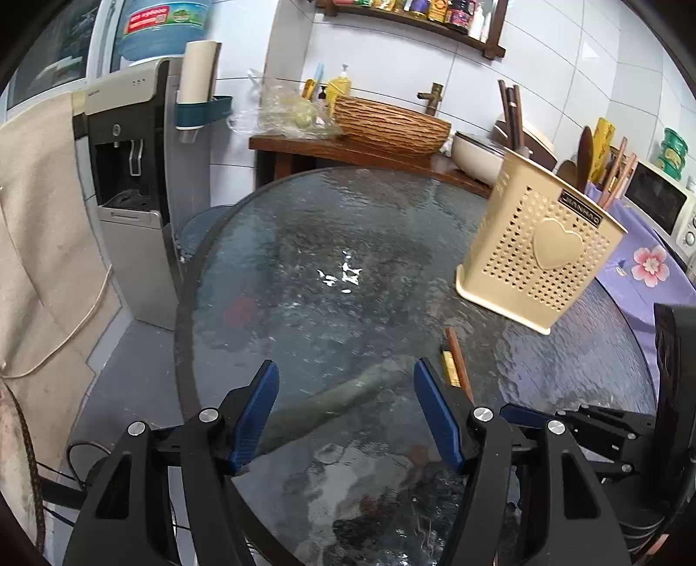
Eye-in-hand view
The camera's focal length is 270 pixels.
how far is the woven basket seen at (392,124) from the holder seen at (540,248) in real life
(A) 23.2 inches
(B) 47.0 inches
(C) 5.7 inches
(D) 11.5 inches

(A) 23.2 inches

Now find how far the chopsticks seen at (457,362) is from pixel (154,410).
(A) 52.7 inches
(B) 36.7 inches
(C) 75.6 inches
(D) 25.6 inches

(B) 36.7 inches

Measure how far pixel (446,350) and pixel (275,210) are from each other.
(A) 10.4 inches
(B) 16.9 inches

(A) 10.4 inches

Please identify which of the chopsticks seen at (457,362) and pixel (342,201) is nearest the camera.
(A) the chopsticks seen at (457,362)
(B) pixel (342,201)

(A) the chopsticks seen at (457,362)

